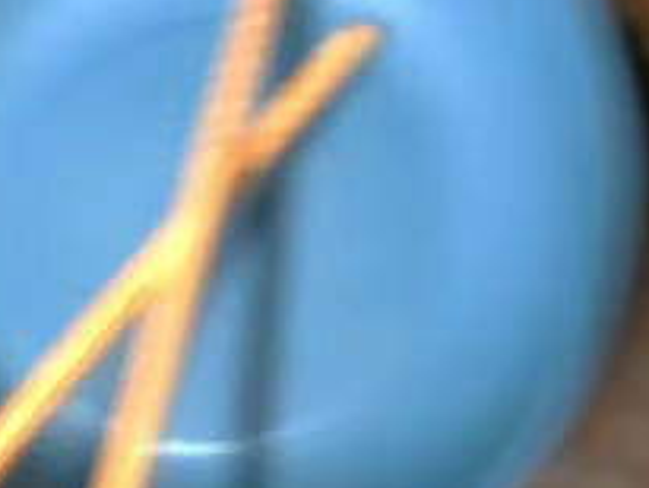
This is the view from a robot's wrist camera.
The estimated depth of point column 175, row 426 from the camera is 26 centimeters.
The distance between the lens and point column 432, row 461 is 23 centimeters.
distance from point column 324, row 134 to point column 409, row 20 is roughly 4 centimeters
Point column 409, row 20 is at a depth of 26 centimeters.
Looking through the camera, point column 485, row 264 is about 25 centimeters away.
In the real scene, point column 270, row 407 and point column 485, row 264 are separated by 6 centimeters, point to point.
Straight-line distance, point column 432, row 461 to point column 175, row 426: 7 centimeters.
